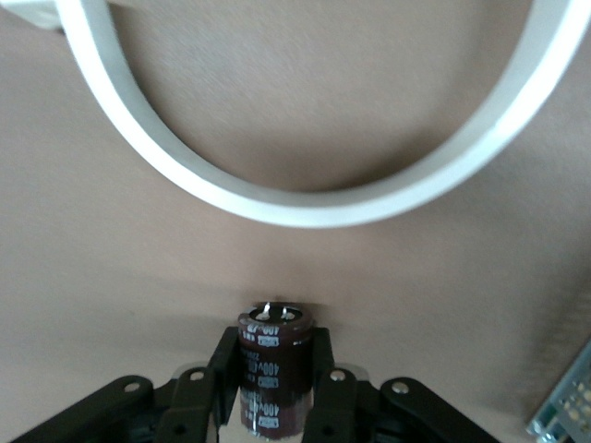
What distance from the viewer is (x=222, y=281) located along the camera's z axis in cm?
15.8

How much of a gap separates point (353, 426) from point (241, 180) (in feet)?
0.31

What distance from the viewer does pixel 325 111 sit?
136mm

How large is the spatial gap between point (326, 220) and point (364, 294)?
0.05 m

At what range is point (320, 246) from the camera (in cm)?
15.1

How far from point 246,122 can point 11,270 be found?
0.422ft

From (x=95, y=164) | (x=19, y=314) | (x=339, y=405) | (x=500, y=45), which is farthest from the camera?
(x=19, y=314)

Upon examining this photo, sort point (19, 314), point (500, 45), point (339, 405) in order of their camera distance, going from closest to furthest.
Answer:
point (339, 405) < point (500, 45) < point (19, 314)

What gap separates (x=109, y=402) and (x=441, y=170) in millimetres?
124

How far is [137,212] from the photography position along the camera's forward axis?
0.497 ft

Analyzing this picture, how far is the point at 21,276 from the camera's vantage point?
0.534 feet

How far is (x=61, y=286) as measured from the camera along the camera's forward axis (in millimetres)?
163

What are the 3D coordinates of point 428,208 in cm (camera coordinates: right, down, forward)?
(5.3, -0.7, 14.4)

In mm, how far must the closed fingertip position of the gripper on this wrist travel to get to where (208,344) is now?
33

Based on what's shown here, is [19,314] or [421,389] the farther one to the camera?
[19,314]

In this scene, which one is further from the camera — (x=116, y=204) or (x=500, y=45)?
(x=116, y=204)

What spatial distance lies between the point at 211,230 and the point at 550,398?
0.17 metres

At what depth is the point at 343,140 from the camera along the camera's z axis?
0.455ft

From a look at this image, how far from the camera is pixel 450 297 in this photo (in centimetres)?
15.5

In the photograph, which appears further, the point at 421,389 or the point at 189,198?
the point at 189,198

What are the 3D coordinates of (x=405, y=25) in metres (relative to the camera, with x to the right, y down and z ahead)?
(0.038, -0.071, 0.126)

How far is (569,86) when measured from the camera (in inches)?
5.06

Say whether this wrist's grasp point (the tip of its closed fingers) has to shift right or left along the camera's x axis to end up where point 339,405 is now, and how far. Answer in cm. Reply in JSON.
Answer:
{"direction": "right", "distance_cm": 2.2}

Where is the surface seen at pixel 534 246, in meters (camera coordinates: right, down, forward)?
(0.097, 0.009, 0.146)

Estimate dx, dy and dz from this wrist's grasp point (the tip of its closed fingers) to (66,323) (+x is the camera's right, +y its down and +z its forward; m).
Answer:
(-0.100, -0.016, 0.005)

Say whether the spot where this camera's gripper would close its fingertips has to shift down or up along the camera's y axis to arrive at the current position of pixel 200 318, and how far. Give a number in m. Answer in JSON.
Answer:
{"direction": "up", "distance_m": 0.019}

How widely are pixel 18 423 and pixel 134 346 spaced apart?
8.4 cm
